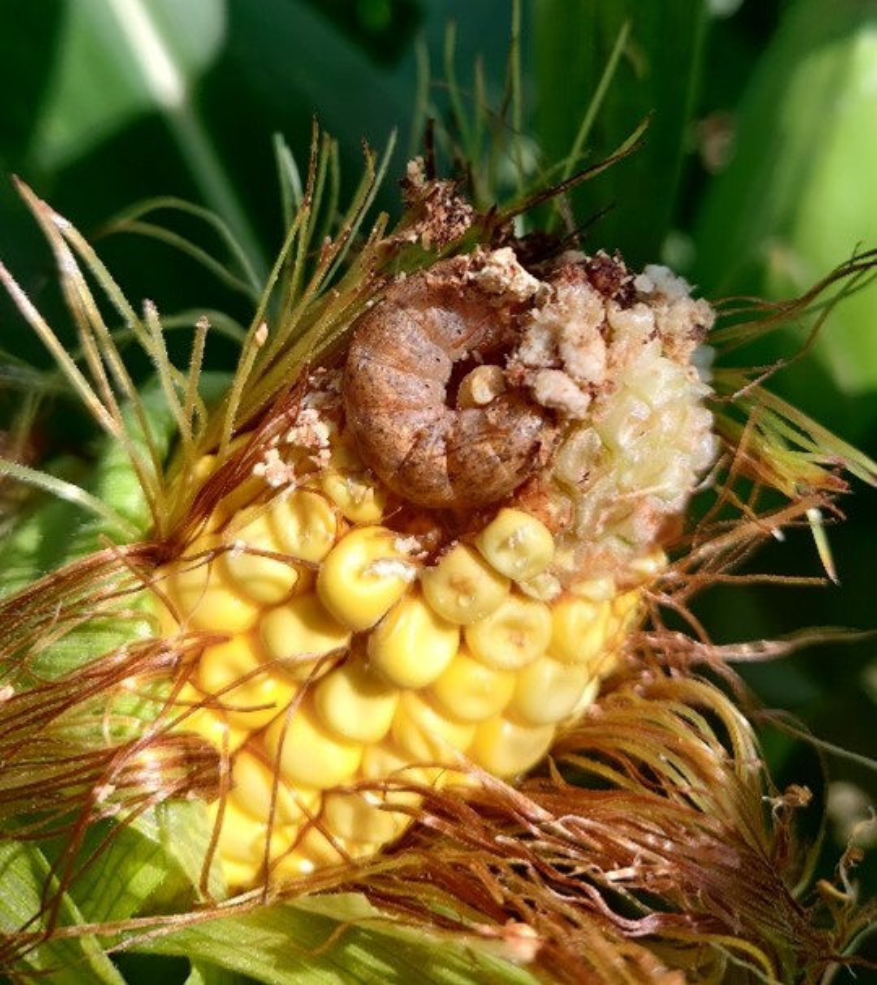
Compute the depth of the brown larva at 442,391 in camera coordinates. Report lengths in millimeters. The depth is 157mm.
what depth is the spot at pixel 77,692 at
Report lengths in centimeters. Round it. It's about 16cm away.
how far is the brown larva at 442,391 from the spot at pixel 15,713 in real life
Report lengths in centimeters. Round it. About 5cm, straight-line.
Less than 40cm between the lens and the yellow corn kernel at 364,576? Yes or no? Yes
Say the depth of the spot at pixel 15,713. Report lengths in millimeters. It's roughly 163mm from the lens.
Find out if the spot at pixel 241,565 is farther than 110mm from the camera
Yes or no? Yes
